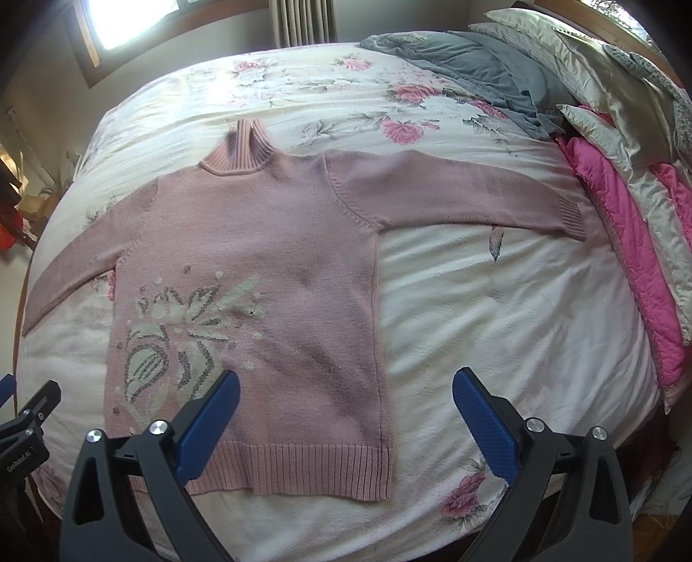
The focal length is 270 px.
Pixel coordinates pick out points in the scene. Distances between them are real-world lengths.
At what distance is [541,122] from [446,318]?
0.63 m

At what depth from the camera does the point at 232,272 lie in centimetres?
35.9

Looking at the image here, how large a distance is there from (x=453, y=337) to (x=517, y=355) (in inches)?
4.29

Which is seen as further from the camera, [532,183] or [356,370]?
[532,183]

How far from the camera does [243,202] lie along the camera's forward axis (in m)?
0.40

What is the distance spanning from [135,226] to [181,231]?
0.12 meters

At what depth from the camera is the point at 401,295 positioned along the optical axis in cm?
35.0

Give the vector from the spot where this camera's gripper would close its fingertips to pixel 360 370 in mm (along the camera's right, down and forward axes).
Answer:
(15, 58, 185)

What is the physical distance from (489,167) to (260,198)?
42.2 centimetres

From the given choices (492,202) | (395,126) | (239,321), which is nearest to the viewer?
(239,321)

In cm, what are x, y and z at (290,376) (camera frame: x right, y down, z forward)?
(-7.1, 10.4, 31.6)

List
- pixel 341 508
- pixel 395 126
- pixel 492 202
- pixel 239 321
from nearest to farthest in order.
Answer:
pixel 341 508 < pixel 239 321 < pixel 492 202 < pixel 395 126

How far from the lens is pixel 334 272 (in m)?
0.36

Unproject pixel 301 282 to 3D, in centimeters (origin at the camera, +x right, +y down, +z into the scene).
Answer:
(-6.4, -1.5, 36.2)

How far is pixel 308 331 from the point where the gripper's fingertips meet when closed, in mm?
212

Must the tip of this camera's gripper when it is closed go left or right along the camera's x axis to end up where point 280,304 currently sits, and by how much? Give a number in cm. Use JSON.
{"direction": "left", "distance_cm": 9.1}

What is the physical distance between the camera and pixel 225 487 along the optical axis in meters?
0.25

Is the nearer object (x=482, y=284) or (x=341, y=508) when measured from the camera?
(x=341, y=508)

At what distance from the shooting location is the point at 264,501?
0.827 ft

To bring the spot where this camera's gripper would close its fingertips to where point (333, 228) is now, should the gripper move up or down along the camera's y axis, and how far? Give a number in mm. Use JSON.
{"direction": "up", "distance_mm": 133}

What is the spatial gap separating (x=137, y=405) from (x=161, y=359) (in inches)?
3.18

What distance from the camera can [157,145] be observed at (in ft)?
1.46

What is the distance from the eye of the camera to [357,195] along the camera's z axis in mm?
398

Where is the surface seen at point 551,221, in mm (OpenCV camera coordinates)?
(399, -142, 389)

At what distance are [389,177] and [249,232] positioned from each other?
0.24 meters

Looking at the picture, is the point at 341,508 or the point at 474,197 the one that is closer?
the point at 341,508

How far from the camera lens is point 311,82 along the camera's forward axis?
1.943ft
